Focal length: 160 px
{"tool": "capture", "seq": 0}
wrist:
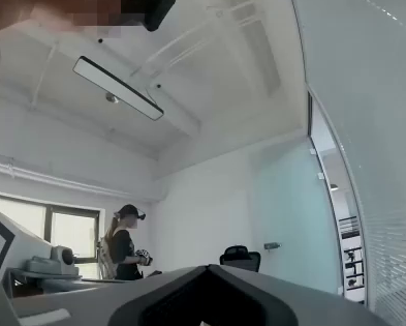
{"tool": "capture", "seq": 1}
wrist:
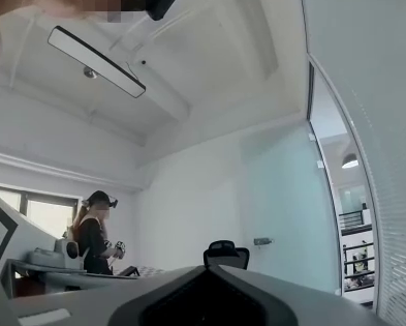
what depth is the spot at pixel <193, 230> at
2.05 metres

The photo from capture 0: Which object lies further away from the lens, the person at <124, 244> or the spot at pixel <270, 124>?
the spot at pixel <270, 124>

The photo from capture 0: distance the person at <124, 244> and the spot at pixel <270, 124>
2.56 metres

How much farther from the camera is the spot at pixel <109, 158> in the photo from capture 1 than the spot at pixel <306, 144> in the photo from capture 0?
0.71 metres

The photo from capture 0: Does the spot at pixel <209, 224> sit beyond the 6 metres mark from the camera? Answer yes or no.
no

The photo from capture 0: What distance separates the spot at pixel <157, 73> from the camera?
1.98 metres

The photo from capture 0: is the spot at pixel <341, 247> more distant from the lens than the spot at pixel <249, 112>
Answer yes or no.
no

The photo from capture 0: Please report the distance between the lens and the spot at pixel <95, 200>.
2.48 metres

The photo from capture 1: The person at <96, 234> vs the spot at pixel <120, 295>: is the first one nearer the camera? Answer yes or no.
no

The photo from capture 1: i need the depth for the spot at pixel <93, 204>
1.30 metres

